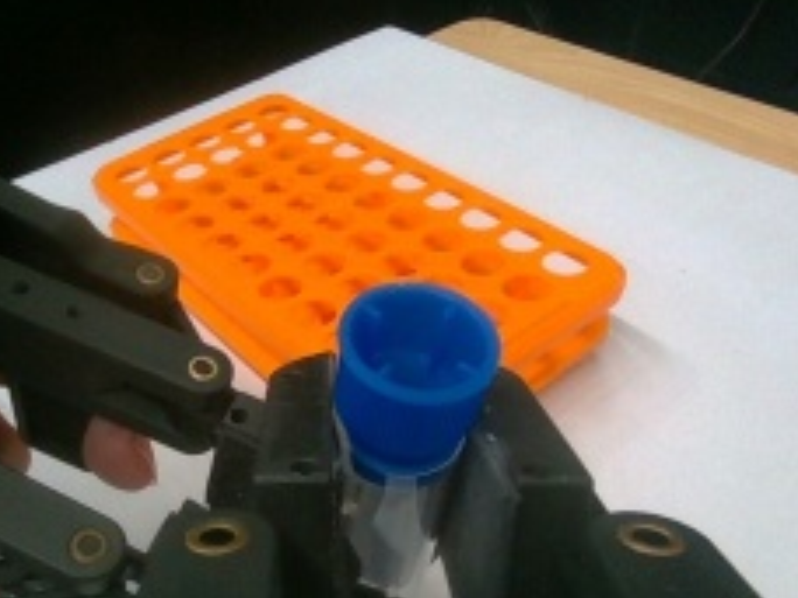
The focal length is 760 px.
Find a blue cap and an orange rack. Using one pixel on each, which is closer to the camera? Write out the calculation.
Blue cap: at (421, 340), depth ≈ 9.1 cm
Orange rack: at (295, 215), depth ≈ 34.4 cm
Compare the depths: 9.1 < 34.4
Closer to the camera: blue cap
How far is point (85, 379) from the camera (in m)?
0.134
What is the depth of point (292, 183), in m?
0.364
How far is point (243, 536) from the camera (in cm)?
7.0
